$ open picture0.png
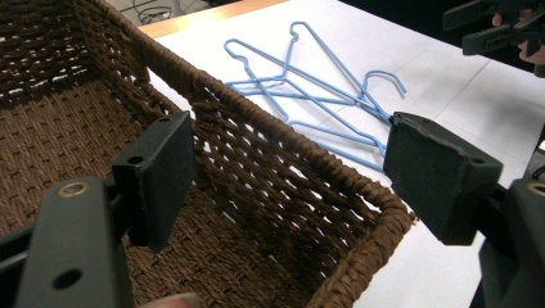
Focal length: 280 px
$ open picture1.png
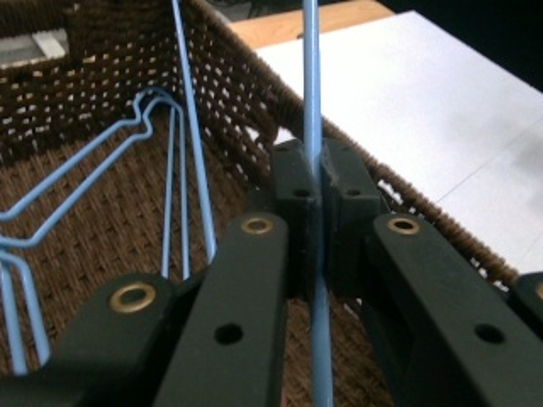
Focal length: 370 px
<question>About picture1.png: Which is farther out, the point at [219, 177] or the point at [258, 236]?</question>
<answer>The point at [219, 177]</answer>
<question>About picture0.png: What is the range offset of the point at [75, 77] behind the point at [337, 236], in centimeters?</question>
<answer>18.3 cm</answer>
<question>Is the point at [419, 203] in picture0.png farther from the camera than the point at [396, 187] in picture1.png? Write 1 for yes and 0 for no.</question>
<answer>0</answer>
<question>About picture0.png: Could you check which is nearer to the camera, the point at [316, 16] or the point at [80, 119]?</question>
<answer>The point at [80, 119]</answer>
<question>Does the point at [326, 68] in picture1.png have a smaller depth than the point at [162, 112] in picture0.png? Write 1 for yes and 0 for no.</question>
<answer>0</answer>
